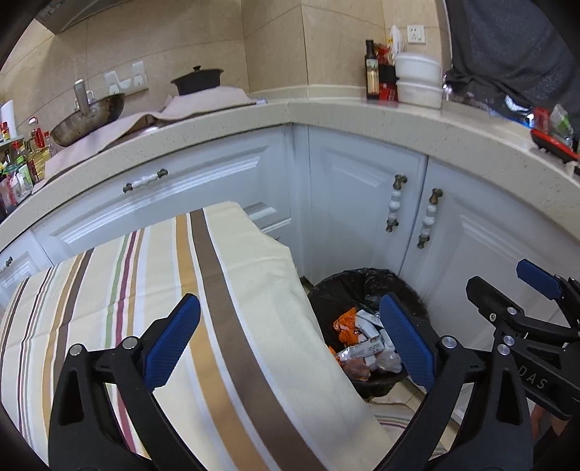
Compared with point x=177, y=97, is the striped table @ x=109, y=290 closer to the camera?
Yes

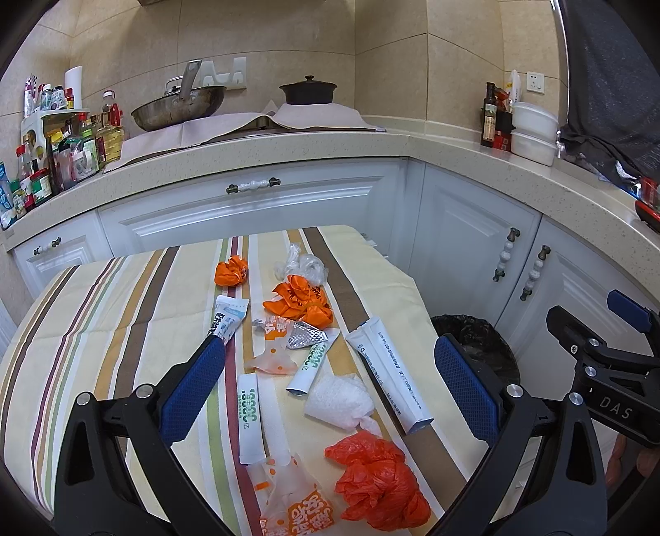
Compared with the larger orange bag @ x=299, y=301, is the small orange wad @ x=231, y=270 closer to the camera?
No

